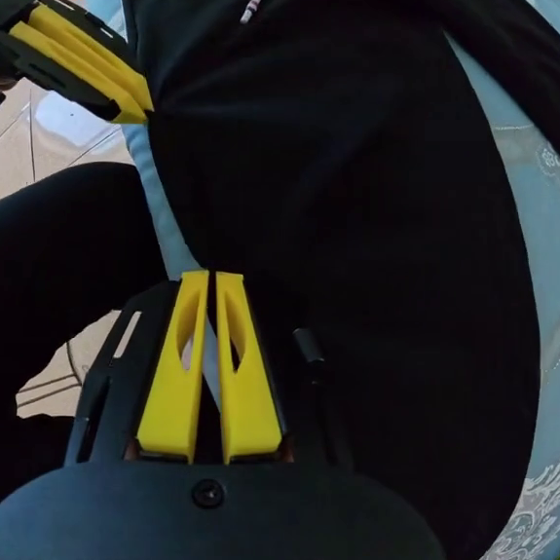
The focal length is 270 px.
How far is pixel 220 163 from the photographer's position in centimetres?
12.9

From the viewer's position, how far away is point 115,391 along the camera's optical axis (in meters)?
0.06

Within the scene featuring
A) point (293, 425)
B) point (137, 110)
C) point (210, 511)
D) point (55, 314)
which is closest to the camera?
point (210, 511)

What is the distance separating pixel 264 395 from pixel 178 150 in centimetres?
12.7

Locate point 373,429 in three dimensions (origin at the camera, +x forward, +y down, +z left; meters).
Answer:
(0.123, 0.072, -0.050)

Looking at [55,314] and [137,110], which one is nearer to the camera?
[137,110]

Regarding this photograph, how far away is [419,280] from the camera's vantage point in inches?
4.73

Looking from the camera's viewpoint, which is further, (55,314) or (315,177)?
(55,314)

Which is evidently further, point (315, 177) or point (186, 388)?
point (315, 177)

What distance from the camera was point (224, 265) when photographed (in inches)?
5.17

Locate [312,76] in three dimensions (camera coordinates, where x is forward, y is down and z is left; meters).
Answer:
(0.120, -0.102, -0.023)

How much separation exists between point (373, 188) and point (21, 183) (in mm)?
1573

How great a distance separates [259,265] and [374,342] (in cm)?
6.4

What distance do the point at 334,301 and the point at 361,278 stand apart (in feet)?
0.05

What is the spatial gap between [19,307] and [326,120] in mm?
236

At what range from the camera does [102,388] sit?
0.199 ft

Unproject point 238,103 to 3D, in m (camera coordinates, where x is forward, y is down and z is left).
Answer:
(0.124, -0.091, 0.017)

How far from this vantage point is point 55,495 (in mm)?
30

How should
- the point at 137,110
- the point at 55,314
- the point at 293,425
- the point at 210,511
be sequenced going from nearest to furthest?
1. the point at 210,511
2. the point at 293,425
3. the point at 137,110
4. the point at 55,314

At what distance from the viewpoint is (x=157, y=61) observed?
0.423ft

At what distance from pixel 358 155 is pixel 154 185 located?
110mm

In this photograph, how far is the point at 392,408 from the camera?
12.2 centimetres

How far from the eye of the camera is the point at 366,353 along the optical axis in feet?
0.41
